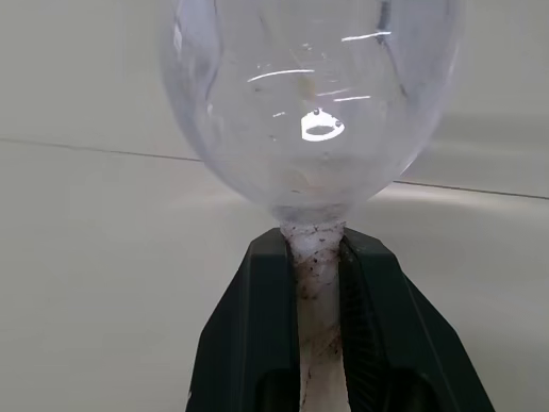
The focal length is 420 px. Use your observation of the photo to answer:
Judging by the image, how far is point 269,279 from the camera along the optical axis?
0.071 meters

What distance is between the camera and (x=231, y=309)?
0.222ft

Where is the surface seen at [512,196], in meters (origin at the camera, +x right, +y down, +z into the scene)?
(0.090, -0.004, 0.159)

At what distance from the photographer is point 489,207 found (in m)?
0.157

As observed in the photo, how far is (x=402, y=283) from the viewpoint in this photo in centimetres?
7.1

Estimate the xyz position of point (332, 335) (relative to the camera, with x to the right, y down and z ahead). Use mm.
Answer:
(12, 26, 85)

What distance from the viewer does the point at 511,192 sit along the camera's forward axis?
160mm

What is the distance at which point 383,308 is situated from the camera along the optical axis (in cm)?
6.6

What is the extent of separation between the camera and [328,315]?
0.085 meters

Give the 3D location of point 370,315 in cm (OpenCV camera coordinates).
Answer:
(1.5, 1.7, 6.6)

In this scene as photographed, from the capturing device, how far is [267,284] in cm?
7.0

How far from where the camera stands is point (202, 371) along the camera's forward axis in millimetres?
61
